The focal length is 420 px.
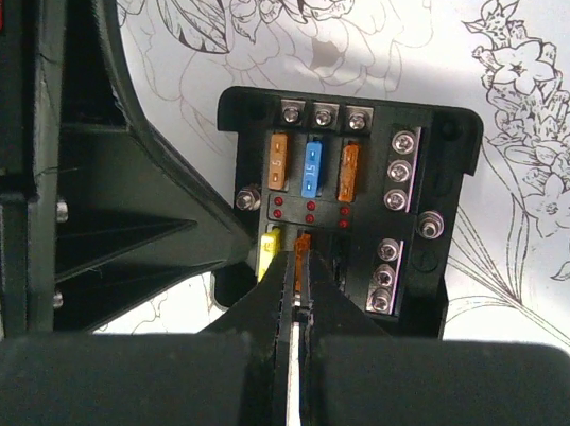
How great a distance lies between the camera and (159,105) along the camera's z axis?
188 millimetres

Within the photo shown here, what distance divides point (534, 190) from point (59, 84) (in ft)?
0.517

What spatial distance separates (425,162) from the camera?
140 mm

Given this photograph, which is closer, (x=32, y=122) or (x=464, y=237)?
(x=32, y=122)

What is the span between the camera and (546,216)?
0.510ft

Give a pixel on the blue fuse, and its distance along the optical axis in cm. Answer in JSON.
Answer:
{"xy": [315, 166], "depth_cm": 14.3}

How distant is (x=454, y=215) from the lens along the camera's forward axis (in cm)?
15.0

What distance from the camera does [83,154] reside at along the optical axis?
0.105 meters

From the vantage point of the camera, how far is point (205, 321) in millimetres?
208

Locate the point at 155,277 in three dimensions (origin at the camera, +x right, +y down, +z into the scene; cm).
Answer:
(-4.4, 2.2, 14.4)

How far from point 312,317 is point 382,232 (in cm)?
7.0

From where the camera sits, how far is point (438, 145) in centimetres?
14.2

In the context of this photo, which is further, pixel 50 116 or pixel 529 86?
pixel 529 86

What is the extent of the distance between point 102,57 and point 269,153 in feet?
0.236

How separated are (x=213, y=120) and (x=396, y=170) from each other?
0.085 meters

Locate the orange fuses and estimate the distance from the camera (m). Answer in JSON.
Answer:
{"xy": [278, 161], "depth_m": 0.148}

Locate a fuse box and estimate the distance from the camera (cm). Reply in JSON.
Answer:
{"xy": [443, 145], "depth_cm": 14.2}

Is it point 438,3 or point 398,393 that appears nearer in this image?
point 398,393

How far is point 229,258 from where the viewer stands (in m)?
0.163

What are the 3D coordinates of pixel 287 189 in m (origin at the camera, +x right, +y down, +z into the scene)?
(0.001, -0.009, 0.153)
